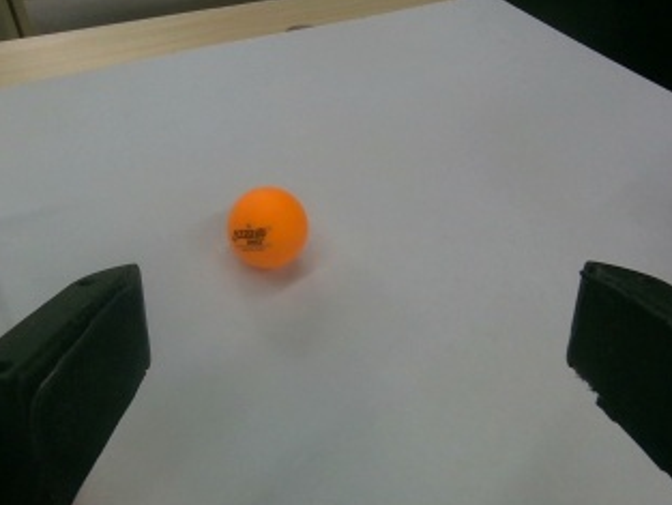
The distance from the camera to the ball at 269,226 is 21 cm.
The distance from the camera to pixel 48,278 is 21 cm.
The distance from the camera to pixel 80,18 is 127 cm.
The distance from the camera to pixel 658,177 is 36 cm.
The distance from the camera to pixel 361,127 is 34 cm.
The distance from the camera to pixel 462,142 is 35 cm.
